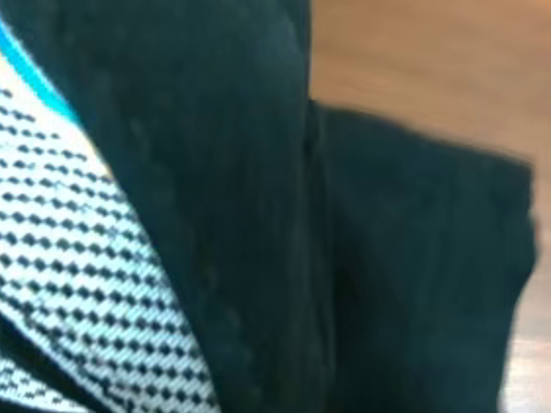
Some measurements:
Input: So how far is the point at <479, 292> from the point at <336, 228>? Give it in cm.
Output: 9.1
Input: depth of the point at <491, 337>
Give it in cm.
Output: 32.6
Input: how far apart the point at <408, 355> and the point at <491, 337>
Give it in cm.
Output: 5.5
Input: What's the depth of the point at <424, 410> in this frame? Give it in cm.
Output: 29.9
